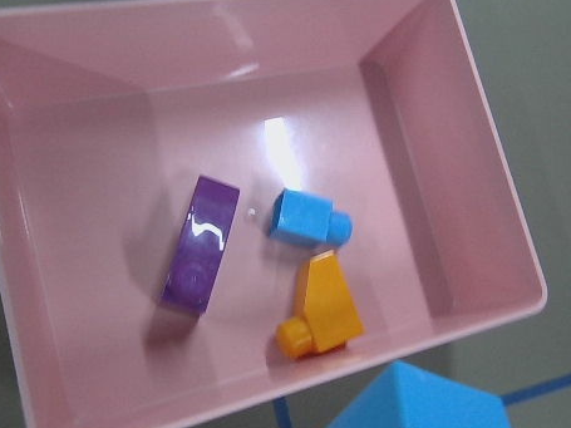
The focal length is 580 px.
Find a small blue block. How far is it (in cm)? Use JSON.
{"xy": [305, 219], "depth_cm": 42.9}
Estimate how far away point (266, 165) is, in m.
0.46
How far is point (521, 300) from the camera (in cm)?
40.8
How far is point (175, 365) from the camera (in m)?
0.41
